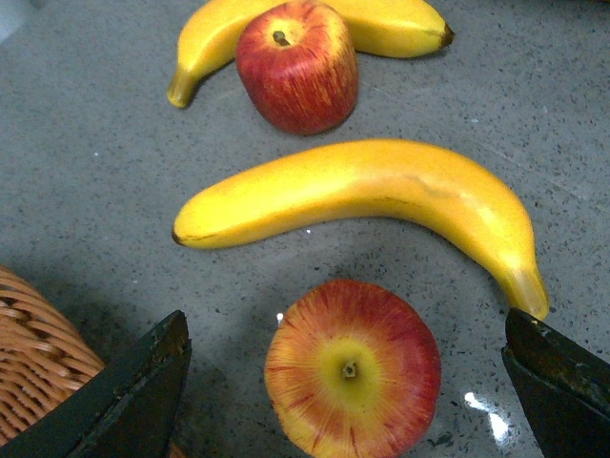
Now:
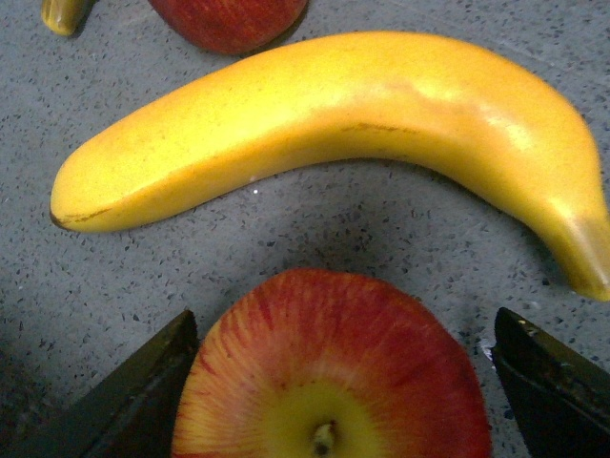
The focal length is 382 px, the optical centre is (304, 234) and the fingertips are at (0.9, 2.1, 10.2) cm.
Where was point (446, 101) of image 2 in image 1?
[440, 189]
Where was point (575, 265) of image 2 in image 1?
[514, 299]
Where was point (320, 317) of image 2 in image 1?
[353, 303]
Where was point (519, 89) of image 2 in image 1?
[485, 186]
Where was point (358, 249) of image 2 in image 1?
[377, 278]
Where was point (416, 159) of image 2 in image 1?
[420, 221]
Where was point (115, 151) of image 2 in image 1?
[227, 197]
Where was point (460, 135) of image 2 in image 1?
[448, 210]
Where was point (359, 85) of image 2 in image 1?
[387, 174]
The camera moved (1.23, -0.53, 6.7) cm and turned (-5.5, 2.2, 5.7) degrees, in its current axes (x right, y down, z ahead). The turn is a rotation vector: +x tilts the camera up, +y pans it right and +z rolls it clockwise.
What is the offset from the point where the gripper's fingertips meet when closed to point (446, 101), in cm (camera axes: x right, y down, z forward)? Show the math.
In image 1: (440, 189)
Lens distortion: small
Corrected for the turn = (440, 189) rotated by (5.5, -2.2, -5.7) degrees = (419, 139)
Parallax in y = 139 - 101 = 38 px
Pixels from centre = 139 - 234 = -95 px
Depth = (focal length * move down - pixels from centre * move ahead) / parallax = (382 * (-0.53) - (-95) * 6.7) / 38 = (-202.46 - (-636.5)) / 38 = 434.04 / 38 = 11.4 cm
Right of the camera = (x - centre x) * depth / focal length = (446 - 304) * 11.4 / 382 = 4.2 cm
Down from the camera = (y - centre y) * depth / focal length = (101 - 234) * 11.4 / 382 = -4.0 cm
From the fingertips = (right, down, depth) - fingertips = (4.2, -4.0, 11.4) - (0.9, 2.1, 10.2) = (3.3, -6.1, 1.2) cm
If I closed now, would that point be between the fingertips? no
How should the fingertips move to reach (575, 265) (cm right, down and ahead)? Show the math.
In image 1: (514, 299)
Lens distortion: small
Corrected for the turn = (514, 299) rotated by (5.5, -2.2, -5.7) degrees = (497, 241)
Parallax in x = 497 - 575 = -78 px
Pixels from centre = 497 - 304 = 193 px
Depth = (focal length * move right - pixels from centre * move ahead) / parallax = (382 * 1.23 - 193 * 6.7) / (-78) = (469.86 - 1293.1) / (-78) = -823.24 / (-78) = 10.6 cm
Right of the camera = (x - centre x) * depth / focal length = (575 - 304) * 10.6 / 382 = 7.5 cm
Down from the camera = (y - centre y) * depth / focal length = (265 - 234) * 10.6 / 382 = 0.9 cm
From the fingertips = (right, down, depth) - fingertips = (7.5, 0.9, 10.6) - (0.9, 2.1, 10.2) = (6.6, -1.2, 0.4) cm
If I closed now, would that point be between the fingertips? no
